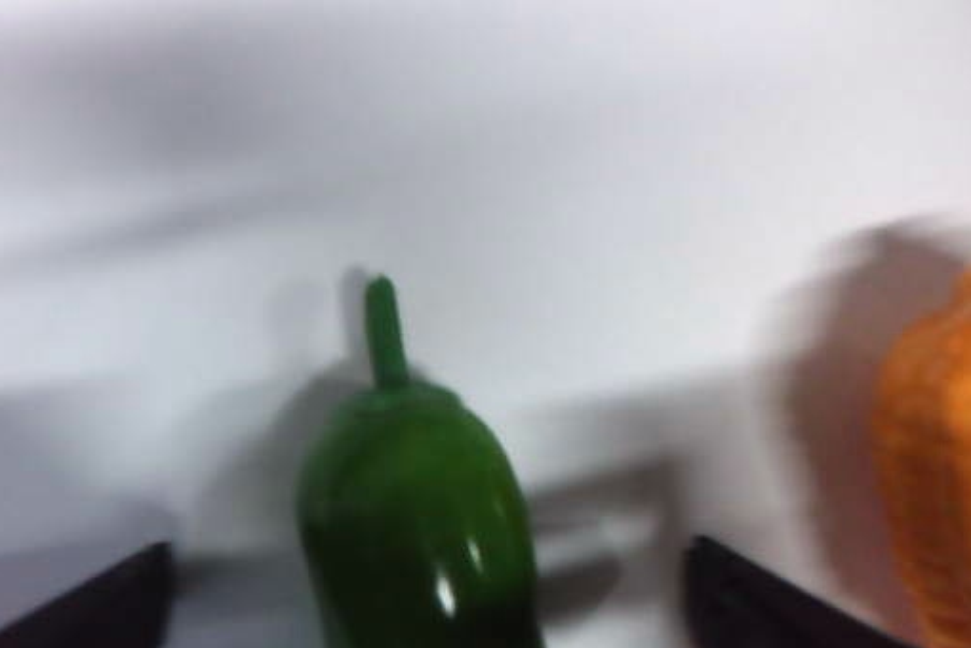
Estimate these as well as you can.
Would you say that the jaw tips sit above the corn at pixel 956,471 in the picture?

Nope

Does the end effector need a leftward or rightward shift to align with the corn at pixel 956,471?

right

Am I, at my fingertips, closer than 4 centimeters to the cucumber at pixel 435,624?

Yep

